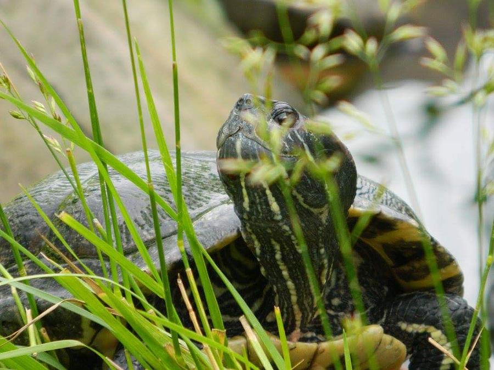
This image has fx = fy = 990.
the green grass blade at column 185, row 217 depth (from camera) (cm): 31
